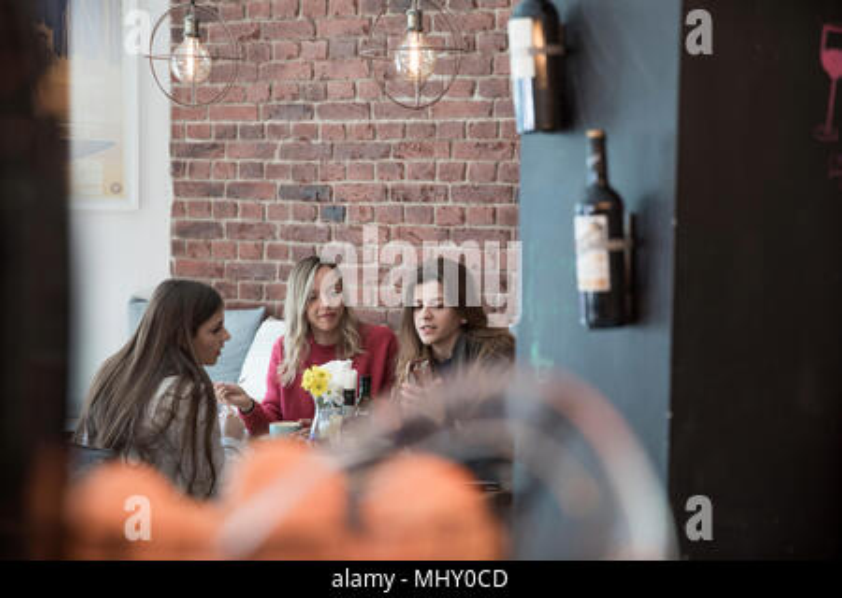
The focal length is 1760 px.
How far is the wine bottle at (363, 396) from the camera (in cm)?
521.9
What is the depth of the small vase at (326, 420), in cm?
500.8
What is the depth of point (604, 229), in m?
2.645
